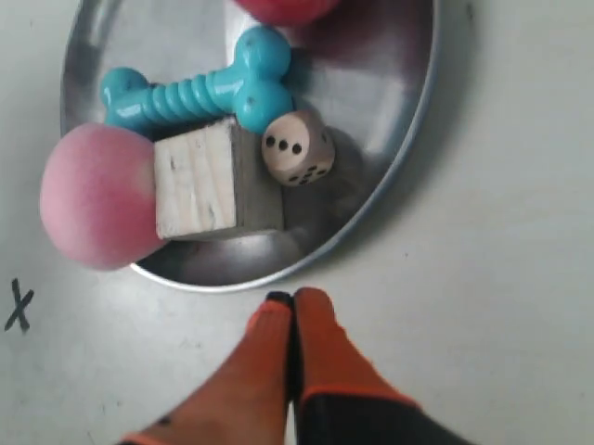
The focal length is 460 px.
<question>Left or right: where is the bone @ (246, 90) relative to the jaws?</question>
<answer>Easy: left.</answer>
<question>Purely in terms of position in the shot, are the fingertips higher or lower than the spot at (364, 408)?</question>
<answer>In the shot, the fingertips appear higher than the spot at (364, 408).</answer>
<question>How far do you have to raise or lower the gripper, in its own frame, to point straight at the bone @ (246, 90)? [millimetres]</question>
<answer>The gripper should go 43 millimetres up.</answer>
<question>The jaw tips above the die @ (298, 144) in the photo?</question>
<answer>No.</answer>
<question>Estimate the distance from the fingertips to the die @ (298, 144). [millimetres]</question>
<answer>The die @ (298, 144) is 123 millimetres away.</answer>
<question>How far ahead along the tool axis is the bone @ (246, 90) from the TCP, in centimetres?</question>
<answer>Around 15.0 centimetres to go.</answer>
